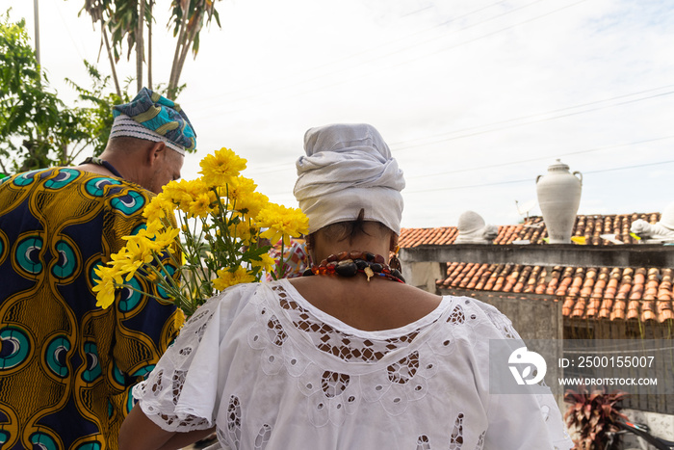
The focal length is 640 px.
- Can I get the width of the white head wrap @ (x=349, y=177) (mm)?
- About 211 mm
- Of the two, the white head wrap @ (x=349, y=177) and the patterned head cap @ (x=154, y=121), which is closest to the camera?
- The white head wrap
